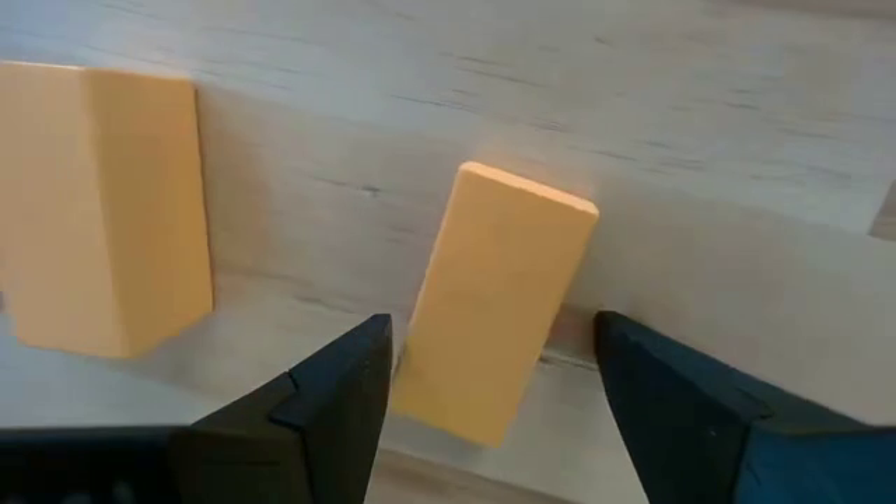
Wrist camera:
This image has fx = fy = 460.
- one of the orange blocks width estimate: 3 centimetres
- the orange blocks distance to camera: 10 centimetres
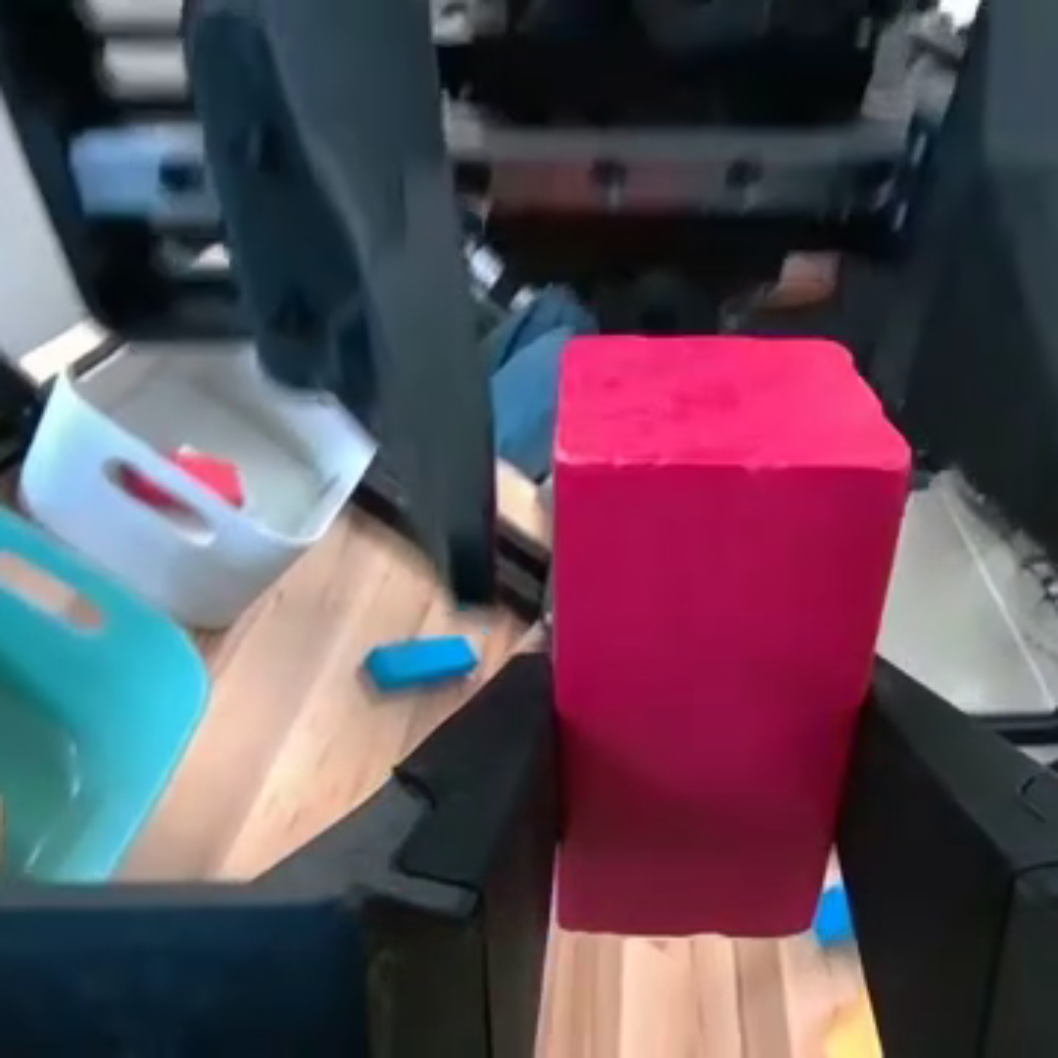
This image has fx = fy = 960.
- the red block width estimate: 3 centimetres
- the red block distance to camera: 8 centimetres
